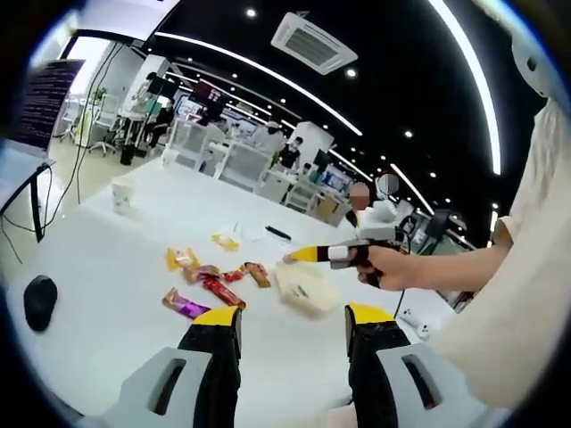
How far are the point at (270, 305) and the point at (318, 293) from each other? Measure in centimetres. Number only.
18.1
How far are the point at (274, 169) and the point at (322, 244) from each other? Measure in centimetres. Number only.
268.9
How far are the point at (252, 311) and the point at (365, 301) from each other? Measure in centimetres. Number only.
46.1
Looking at this photo, what's the depth of the point at (425, 153)? Measure in centimetres. Number only.
324.3
Could you estimate how far the point at (252, 311) is from the camera? Measure in centimetres. Number only.
35.3
Tell me the distance from the viewpoint to the point at (318, 293). Measure in centimetres. Number only.
52.3
Along the viewing direction, how far away is the point at (274, 169)? Measure in centimetres. Number only.
341.2
